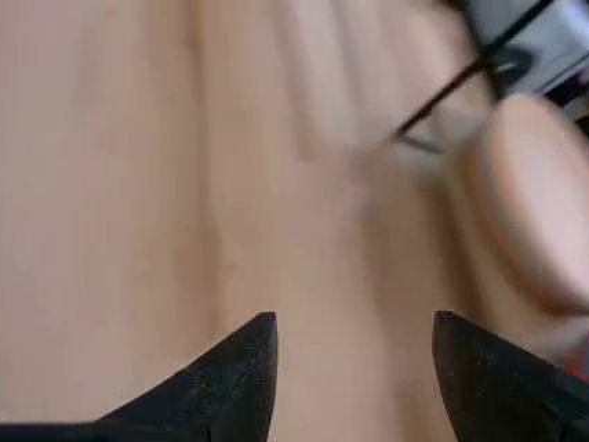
the tan plate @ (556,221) offset from gripper (L/R) - Right: 15.6 centimeters
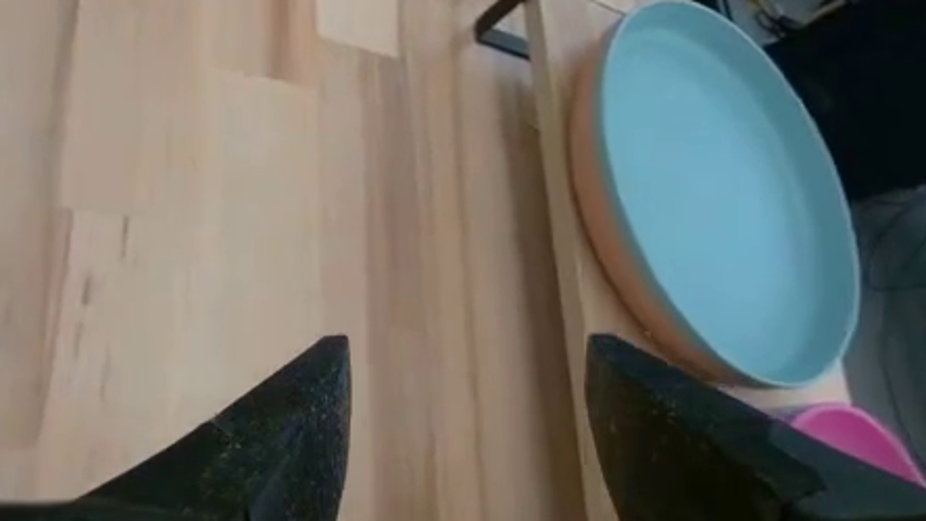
the blue plate @ (720,178) offset from gripper (L/R) - Right: 13.5 centimeters
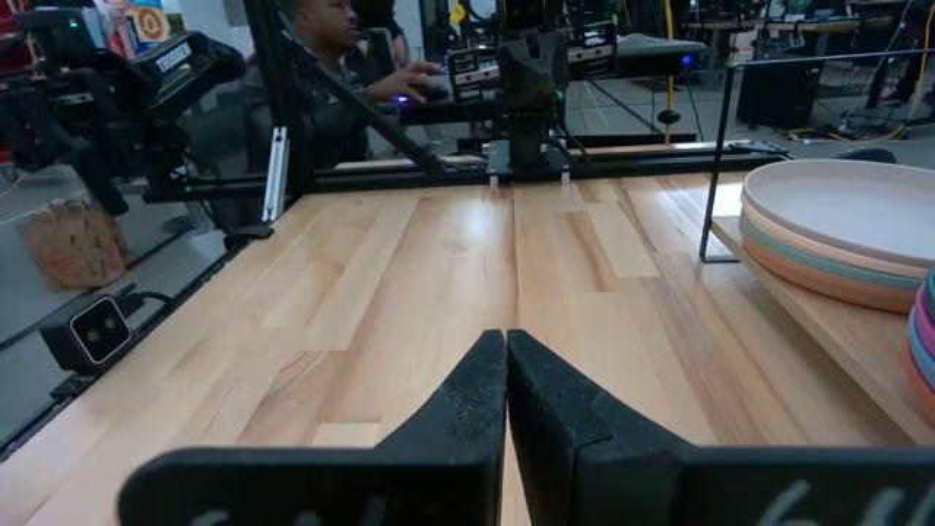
the blue plate @ (897,282) offset from gripper (L/R) - Right: 24.1 centimeters
